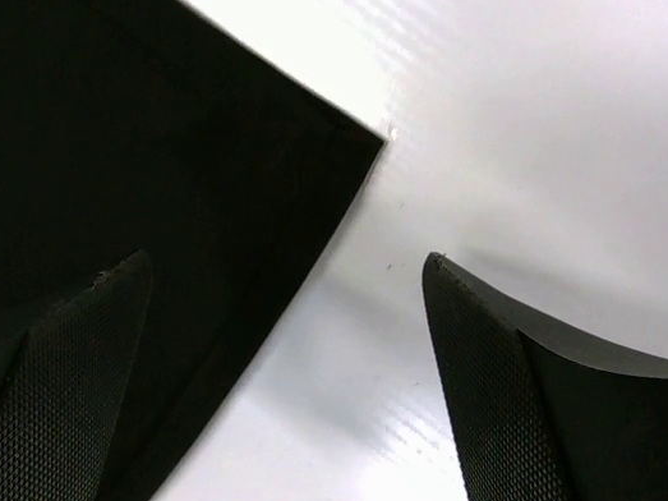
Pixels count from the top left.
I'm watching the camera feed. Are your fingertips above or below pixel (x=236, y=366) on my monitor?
above

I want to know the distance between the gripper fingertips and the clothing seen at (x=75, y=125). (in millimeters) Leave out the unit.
110

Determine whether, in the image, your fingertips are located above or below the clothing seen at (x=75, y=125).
below

